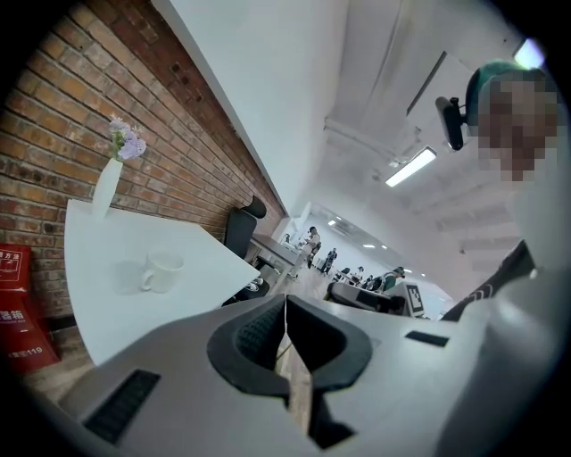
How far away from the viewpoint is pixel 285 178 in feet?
5.571

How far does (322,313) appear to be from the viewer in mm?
76

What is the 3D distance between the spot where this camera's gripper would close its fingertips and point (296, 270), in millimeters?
3821

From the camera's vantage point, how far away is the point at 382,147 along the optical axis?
158.0cm

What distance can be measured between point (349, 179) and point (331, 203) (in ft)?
2.708

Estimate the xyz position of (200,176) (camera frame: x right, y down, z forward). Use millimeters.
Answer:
(-537, -331, 737)

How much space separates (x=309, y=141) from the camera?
65.46 inches

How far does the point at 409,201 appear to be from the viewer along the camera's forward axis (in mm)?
2828

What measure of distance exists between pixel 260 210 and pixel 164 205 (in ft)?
2.808

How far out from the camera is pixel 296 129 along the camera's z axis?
46.78 inches

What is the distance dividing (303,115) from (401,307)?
1593 mm

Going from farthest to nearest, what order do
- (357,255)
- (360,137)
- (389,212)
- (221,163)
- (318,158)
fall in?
(357,255), (389,212), (318,158), (360,137), (221,163)

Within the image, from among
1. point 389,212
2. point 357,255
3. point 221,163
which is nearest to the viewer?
point 221,163

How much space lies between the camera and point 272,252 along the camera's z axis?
1.844 metres

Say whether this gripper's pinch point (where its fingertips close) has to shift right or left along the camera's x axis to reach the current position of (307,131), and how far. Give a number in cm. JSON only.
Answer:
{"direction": "right", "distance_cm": 25.6}

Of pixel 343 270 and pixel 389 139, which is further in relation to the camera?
pixel 343 270

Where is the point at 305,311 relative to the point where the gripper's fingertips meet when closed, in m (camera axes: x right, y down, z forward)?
(0.006, 0.002, -0.027)

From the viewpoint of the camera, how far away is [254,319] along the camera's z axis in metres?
0.069

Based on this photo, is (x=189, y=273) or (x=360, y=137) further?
(x=360, y=137)

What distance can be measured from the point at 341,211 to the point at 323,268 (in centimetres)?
297.8

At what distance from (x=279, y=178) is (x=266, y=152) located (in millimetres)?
541

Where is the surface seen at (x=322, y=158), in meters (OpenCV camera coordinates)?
(0.939, -1.792, 3.144)

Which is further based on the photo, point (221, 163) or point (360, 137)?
point (360, 137)

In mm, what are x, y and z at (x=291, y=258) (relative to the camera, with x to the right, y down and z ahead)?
(87, 453, 2022)

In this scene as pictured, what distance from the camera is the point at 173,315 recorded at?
238 mm

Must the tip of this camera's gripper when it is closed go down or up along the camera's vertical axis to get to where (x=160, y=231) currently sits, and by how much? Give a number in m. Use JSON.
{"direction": "up", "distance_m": 0.039}

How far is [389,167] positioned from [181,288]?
127.77 inches
